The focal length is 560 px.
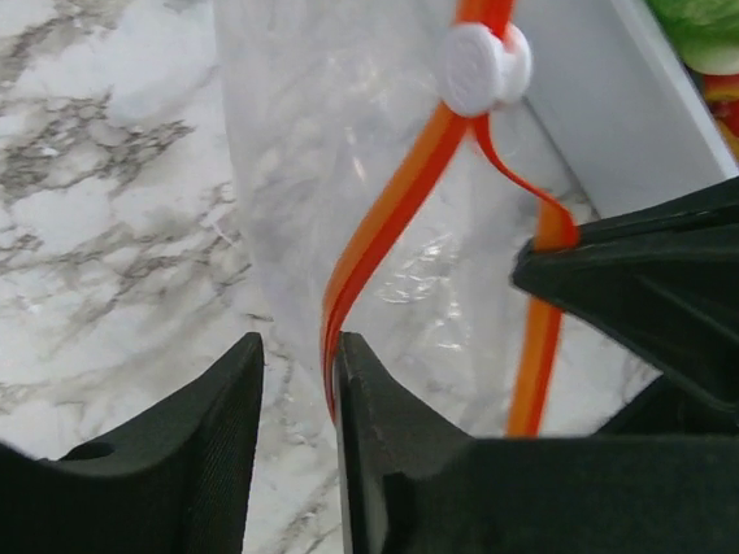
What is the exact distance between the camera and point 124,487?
46mm

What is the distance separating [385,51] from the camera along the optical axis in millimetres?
439

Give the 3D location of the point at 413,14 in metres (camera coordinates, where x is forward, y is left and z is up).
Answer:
(0.451, -0.035, 0.210)

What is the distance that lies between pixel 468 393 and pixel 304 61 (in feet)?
0.936

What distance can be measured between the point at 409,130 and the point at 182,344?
23.7 centimetres

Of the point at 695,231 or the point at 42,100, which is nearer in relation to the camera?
the point at 695,231

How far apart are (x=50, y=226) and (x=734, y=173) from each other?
43.6cm

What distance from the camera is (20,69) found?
0.329m

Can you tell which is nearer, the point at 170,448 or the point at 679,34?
the point at 170,448

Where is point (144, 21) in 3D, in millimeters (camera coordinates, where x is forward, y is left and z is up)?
(362, 150, 171)

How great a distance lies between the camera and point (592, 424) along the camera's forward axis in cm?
51.1

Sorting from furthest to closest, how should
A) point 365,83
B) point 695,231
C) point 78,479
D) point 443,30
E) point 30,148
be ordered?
point 443,30 → point 365,83 → point 30,148 → point 695,231 → point 78,479

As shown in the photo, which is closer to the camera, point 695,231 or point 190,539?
point 190,539

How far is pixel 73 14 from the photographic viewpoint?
343 millimetres

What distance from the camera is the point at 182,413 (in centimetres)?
8.8

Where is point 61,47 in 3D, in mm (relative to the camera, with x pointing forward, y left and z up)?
(339, 195, 146)

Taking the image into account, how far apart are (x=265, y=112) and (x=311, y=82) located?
0.043 m

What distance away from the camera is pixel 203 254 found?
37.2 cm

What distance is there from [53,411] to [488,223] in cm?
34.8

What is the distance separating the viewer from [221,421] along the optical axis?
8.7 centimetres

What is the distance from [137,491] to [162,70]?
0.373m

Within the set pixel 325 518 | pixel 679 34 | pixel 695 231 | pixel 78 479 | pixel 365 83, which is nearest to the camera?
pixel 78 479

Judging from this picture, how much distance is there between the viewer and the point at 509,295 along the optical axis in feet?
1.570
